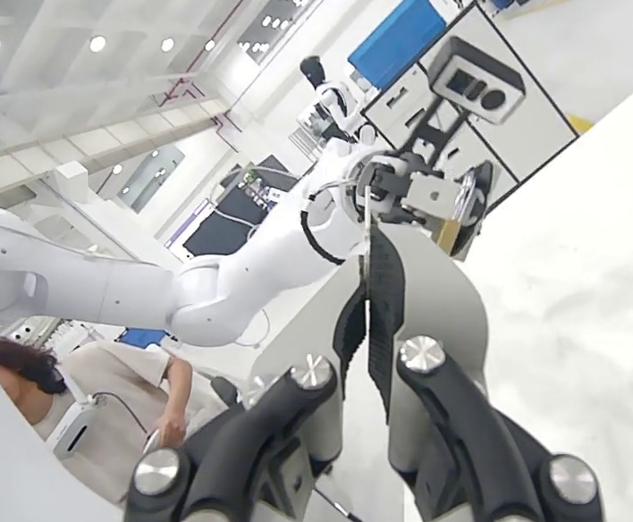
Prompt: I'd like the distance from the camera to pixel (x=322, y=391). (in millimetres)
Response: 93 mm

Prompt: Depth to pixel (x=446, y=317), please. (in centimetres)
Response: 10.1 cm

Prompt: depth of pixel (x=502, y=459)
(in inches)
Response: 2.9 in

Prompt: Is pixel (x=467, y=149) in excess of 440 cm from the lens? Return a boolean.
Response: false

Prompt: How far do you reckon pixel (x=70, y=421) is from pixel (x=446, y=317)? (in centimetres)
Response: 126.9 cm

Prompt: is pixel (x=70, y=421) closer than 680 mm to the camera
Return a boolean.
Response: false

